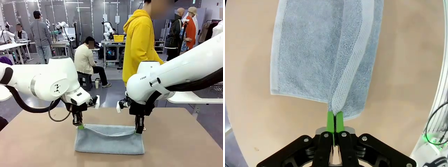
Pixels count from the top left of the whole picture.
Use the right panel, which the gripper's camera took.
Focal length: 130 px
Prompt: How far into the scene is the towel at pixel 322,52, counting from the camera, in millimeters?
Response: Maybe 236 millimeters.

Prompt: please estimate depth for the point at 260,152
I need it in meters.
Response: That's 0.331 meters.

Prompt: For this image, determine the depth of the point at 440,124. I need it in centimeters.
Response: The depth is 41.5 centimeters.

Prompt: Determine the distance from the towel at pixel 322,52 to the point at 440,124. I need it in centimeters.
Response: They're about 58.4 centimeters apart.

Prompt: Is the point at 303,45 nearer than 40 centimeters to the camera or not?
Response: Yes

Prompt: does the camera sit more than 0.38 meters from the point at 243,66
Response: No

